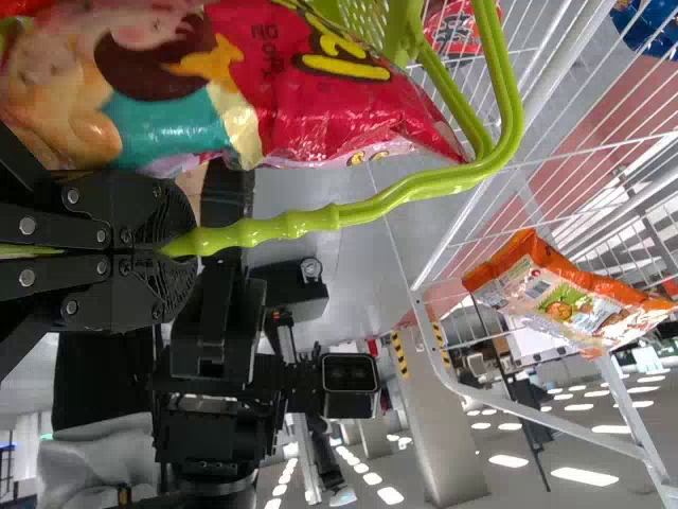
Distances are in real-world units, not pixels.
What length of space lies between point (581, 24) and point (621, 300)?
424 mm

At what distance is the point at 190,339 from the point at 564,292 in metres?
0.461

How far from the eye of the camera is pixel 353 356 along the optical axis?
34.4 cm

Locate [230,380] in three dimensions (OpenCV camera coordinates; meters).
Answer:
(-0.072, 0.086, 0.276)

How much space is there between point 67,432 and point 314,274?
163.4cm

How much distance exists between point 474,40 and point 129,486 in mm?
1551

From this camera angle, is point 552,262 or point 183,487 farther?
point 552,262

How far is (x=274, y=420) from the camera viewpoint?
0.326 m

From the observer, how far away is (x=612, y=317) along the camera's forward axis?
53.3cm

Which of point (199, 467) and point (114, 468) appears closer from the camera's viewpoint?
point (199, 467)

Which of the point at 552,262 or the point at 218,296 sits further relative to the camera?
the point at 552,262

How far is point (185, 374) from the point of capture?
10.71 inches

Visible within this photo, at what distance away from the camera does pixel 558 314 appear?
54.8cm

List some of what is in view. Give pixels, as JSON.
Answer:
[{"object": "green handle", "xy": [339, 215]}]

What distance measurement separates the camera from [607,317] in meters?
0.535

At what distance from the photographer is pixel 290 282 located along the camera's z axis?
2675 mm

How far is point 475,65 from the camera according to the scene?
2.263 feet

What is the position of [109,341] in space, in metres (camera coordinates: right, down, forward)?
(-0.802, 0.321, 1.449)
